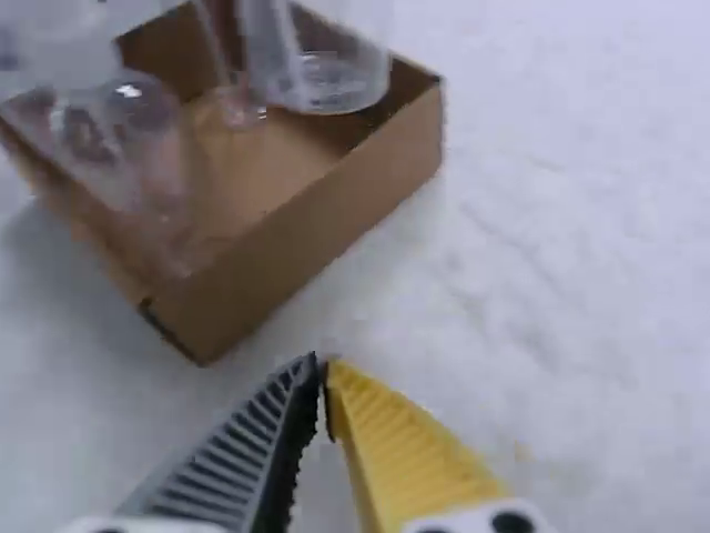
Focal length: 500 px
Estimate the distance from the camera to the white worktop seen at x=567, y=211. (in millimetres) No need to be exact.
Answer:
243 mm
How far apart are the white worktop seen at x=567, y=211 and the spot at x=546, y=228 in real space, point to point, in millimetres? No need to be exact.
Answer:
15 mm
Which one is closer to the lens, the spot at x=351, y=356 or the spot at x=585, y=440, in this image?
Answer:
The spot at x=585, y=440
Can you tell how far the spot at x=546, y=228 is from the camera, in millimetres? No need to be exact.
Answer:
239 mm
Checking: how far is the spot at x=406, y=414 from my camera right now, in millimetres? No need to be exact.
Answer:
106 mm
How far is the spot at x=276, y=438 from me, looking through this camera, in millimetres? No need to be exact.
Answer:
97 mm
